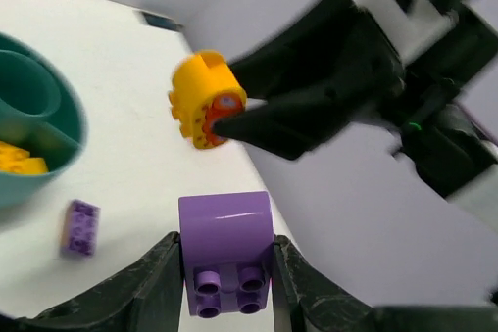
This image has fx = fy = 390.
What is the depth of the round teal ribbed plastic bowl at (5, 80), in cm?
36.4
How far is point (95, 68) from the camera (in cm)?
57.4
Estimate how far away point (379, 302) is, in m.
0.855
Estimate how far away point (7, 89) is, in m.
0.349
